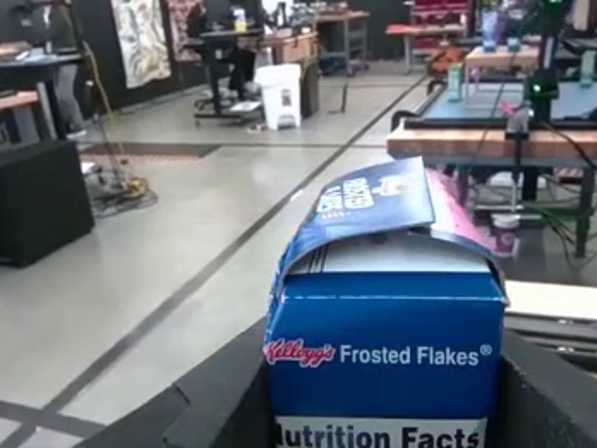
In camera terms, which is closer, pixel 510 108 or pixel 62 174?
pixel 510 108

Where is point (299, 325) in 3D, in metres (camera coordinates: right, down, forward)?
(0.000, 0.015, 0.080)

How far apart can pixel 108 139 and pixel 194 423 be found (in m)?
5.81

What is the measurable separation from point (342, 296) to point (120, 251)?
3.29 meters

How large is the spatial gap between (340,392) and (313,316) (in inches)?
0.50

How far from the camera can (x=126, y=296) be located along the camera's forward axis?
2.70 meters

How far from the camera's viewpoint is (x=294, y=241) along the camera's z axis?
0.09m

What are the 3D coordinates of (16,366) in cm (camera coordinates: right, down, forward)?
(-110.4, 56.0, 220.8)

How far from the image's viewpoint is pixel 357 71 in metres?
7.15

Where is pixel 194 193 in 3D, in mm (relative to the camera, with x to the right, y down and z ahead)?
(-745, -220, 4085)

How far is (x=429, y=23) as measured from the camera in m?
6.44

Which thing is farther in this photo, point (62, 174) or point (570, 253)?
point (62, 174)

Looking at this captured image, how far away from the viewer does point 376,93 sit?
6780mm

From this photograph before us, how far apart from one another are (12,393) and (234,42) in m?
4.63

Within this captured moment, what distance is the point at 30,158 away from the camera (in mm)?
3059

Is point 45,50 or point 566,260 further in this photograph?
point 45,50

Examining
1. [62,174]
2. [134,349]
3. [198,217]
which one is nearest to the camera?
[134,349]

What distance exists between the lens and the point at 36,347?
233.2 centimetres

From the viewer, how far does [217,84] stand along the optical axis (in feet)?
20.12

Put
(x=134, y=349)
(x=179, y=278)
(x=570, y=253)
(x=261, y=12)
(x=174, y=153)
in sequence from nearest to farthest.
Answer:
(x=134, y=349) < (x=570, y=253) < (x=179, y=278) < (x=174, y=153) < (x=261, y=12)

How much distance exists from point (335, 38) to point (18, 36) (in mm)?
3911

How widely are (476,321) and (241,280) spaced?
106.61 inches

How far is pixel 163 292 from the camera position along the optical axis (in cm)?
268.8
